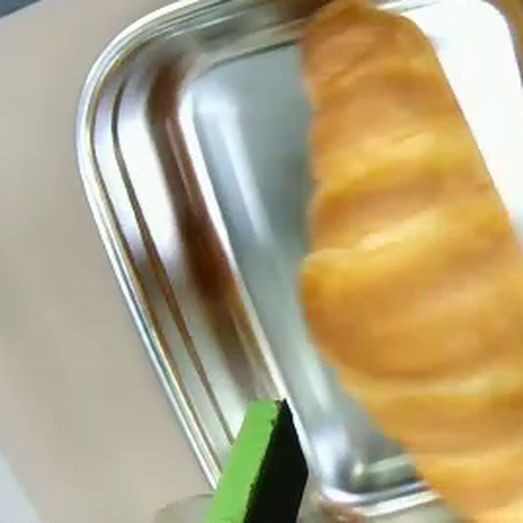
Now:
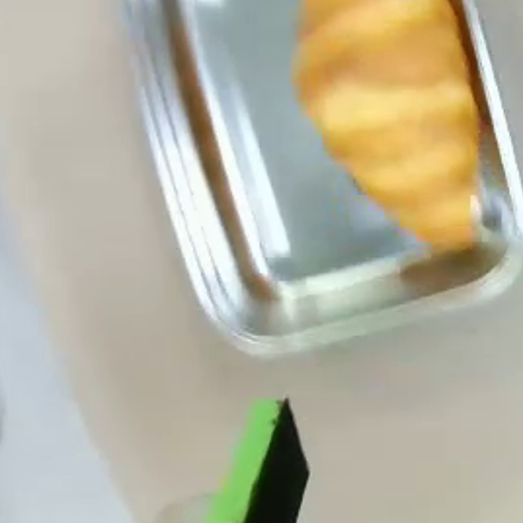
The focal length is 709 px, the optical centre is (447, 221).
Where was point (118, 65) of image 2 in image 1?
[89, 220]
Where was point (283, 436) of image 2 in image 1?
on the gripper
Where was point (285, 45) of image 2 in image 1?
hidden
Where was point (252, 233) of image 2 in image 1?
[302, 446]
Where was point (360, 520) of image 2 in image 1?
out of view
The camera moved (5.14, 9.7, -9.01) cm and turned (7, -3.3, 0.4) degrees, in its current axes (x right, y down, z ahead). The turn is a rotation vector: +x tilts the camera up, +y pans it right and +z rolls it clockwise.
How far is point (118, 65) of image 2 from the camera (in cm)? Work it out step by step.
In image 1: (89, 220)
Lens distortion: too large to triangulate
Depth by eye ≈ 29.6 cm
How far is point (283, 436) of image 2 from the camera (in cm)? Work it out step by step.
In image 1: it moves with the camera, so can't triangulate
Depth by eye ≈ 12.9 cm
